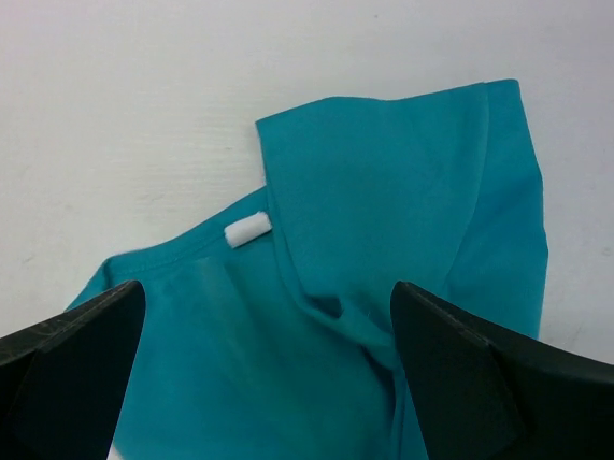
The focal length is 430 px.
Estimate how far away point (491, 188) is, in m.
0.234
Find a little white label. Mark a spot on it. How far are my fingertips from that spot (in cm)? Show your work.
Where the fingertips would meet: pixel (259, 284), depth ≈ 14.9 cm
Little white label: pixel (248, 230), depth ≈ 24.2 cm
Forward = object depth - fingertip depth = 24.2 - 14.9 = 9.3 cm
Right of the fingertips ≈ -0.8 cm
Down from the fingertips ≈ -1.9 cm
Distance = sqrt(forward^2 + right^2 + down^2) = sqrt(9.3^2 + (-0.8)^2 + (-1.9)^2) = 9.5 cm
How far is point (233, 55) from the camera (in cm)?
27.1
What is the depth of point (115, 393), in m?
0.123
